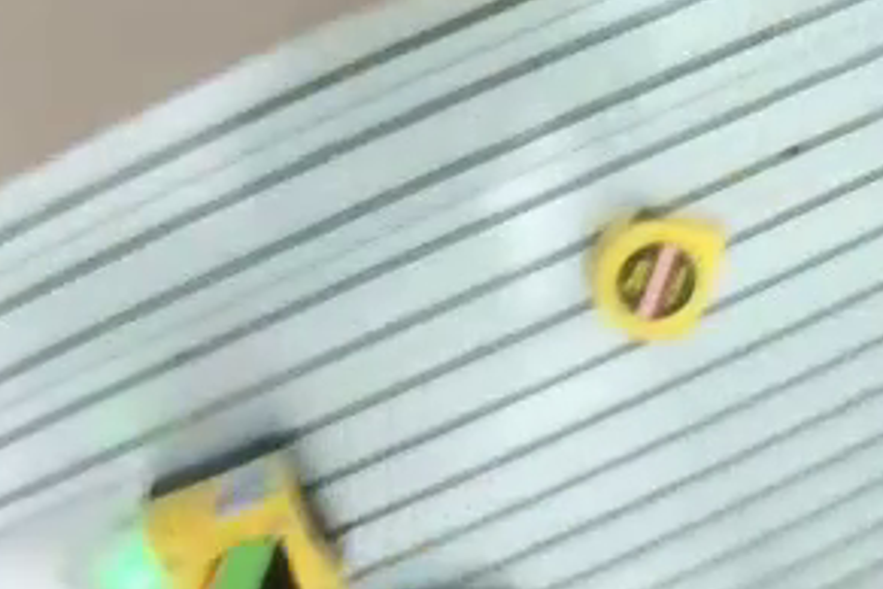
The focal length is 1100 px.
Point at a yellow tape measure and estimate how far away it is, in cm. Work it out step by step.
Position in the image: (656, 265)
Opposite edges: (642, 339), (665, 220)
Size in the image = √((665 - 642)² + (339 - 220)²) = 121 px
Real size ≈ 5.8 cm
Depth = focal length × real size / size in the image = 1100 × 5.8 / 121 = 52.7 cm
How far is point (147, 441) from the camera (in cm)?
50.8
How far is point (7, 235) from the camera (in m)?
0.463
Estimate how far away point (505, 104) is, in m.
0.494
